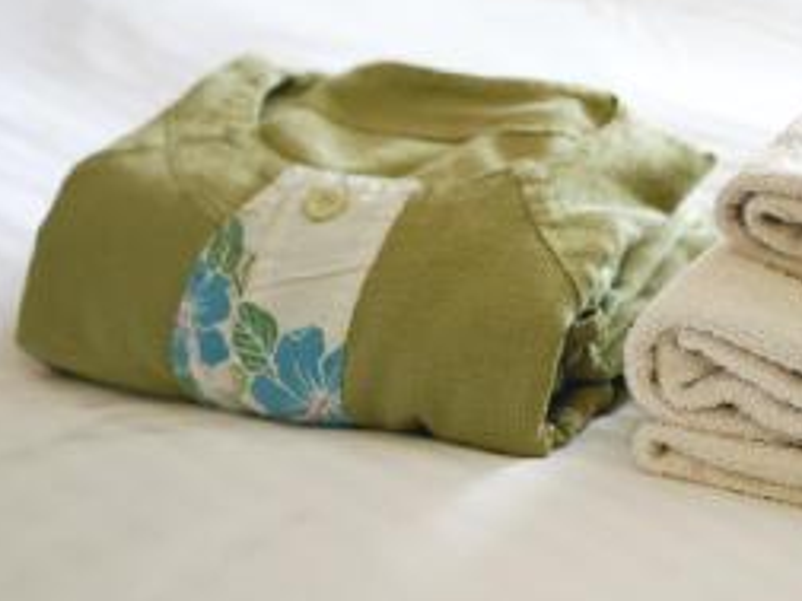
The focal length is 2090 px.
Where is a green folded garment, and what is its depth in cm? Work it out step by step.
Pixel: (367, 249)
Edges: (30, 268), (704, 236)
Apparent size = sqrt((704 - 30)**2 + (268 - 236)**2) = 675 px
Real size ~ 31.1 cm
Distance from the camera = focal length * real size / apparent size = 2090 * 31.1 / 675 = 96.3 cm
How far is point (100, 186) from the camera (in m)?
0.99
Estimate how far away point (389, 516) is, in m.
0.88
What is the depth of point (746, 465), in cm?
88.2
